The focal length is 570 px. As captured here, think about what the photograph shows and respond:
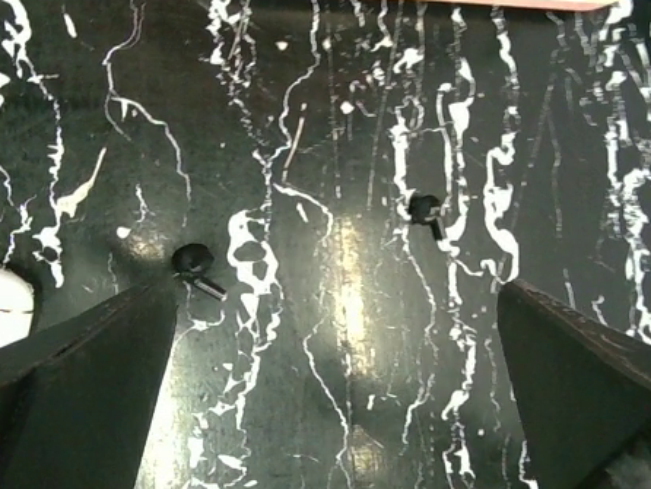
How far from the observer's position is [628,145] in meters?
0.425

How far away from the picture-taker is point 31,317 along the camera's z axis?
9.85 inches

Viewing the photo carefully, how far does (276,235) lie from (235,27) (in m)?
0.109

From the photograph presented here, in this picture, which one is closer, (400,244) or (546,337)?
(546,337)

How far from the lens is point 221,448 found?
0.948ft

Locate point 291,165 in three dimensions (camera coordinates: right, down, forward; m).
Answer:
(-0.018, -0.042, 0.302)

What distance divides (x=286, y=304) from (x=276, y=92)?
0.112 metres

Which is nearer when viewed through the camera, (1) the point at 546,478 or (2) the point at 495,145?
(1) the point at 546,478

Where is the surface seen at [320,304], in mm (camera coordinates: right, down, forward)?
(-3, 32, 311)

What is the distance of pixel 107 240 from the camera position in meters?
0.263

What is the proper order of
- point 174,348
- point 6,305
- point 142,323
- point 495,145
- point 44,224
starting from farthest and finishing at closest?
point 495,145 > point 174,348 > point 44,224 > point 6,305 > point 142,323

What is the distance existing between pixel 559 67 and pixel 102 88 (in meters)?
0.303

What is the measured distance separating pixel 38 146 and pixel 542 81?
314 millimetres

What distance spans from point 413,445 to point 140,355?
253mm

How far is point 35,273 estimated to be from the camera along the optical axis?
0.250 m

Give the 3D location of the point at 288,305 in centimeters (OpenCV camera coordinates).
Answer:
(-1.9, 3.2, 30.3)

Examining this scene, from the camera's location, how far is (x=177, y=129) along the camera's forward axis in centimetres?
27.5

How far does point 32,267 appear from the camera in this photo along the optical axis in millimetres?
250

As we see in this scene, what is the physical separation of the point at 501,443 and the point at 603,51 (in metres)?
0.291

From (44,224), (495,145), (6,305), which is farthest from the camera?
(495,145)

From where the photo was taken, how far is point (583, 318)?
0.112 metres

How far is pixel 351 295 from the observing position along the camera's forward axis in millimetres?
320
